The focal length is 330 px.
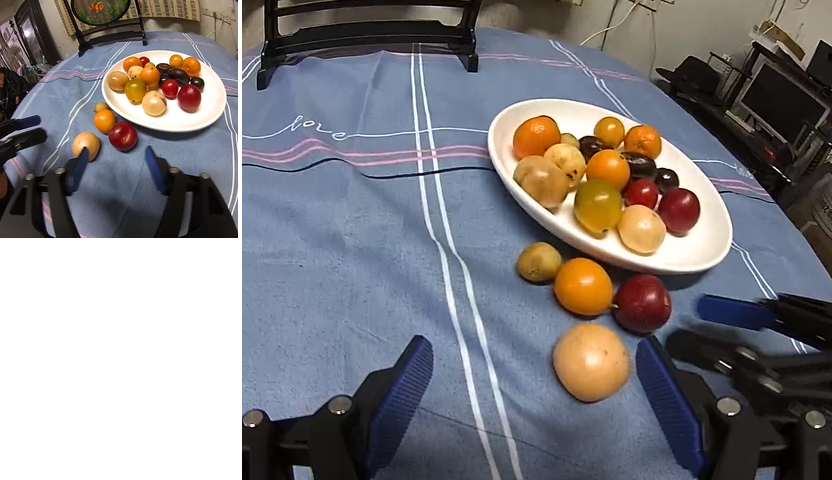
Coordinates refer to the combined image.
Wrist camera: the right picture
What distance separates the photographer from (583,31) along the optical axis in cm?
111.3

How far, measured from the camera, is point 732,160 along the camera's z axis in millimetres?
499

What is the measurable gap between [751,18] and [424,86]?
171.7 centimetres

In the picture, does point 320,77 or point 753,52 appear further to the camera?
point 753,52

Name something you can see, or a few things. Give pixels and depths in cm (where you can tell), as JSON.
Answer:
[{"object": "white plate", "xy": [706, 254]}, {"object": "tan round fruit", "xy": [591, 361], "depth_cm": 16.1}, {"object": "small yellowish fruit", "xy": [539, 262], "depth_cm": 21.0}]

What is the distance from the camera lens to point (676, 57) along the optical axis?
1.292 m

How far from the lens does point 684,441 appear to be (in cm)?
6.7

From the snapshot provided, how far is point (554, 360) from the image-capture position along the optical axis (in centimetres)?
17.3

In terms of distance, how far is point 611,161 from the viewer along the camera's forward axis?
0.265 meters

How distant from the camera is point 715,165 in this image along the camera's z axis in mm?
443

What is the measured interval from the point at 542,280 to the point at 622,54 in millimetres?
1354

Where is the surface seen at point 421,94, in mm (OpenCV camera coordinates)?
(-141, -180, 362)

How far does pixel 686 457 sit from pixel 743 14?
6.135 feet

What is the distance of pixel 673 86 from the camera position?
1.230m

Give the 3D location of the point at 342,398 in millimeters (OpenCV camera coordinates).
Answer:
(-52, 42, 69)

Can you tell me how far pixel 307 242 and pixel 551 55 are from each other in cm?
56.5

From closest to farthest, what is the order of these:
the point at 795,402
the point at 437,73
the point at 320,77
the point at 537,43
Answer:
the point at 795,402, the point at 320,77, the point at 437,73, the point at 537,43

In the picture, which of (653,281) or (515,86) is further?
(515,86)
